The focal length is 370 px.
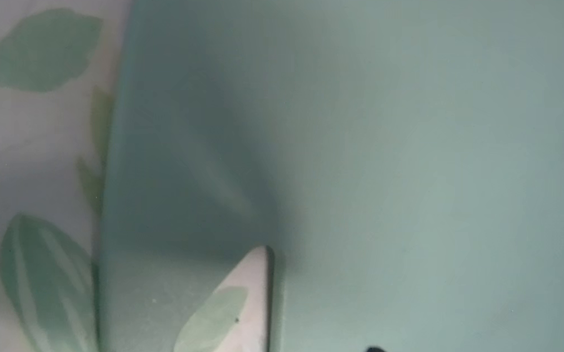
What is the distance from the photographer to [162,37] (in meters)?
0.083

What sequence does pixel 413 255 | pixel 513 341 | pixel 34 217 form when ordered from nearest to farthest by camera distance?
pixel 34 217 → pixel 413 255 → pixel 513 341

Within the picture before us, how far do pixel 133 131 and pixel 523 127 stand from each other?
14.2cm

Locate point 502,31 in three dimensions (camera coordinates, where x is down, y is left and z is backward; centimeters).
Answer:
(-4.5, -6.9, -14.1)

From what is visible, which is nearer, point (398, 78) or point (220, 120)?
point (220, 120)

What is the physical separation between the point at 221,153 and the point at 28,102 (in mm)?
50

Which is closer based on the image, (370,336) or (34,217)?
(34,217)

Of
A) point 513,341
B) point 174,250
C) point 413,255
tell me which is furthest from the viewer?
point 513,341

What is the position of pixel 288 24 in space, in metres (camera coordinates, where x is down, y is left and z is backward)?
(-0.038, -0.001, -0.099)

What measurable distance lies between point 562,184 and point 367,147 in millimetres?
104

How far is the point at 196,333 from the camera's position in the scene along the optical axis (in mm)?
117

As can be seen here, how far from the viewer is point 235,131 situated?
0.327ft

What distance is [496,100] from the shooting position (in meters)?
0.149

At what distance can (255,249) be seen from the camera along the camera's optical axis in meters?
0.116

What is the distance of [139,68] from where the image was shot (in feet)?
0.270

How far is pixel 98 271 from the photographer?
0.304ft

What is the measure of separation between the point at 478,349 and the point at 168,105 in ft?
0.555

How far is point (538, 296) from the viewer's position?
20.3cm

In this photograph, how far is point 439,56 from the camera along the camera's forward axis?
0.424 feet

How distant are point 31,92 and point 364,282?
119 mm

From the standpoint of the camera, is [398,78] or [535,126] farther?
[535,126]

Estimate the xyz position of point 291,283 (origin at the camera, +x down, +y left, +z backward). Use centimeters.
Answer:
(3.1, -0.1, -12.7)

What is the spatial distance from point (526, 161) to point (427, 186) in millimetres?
50
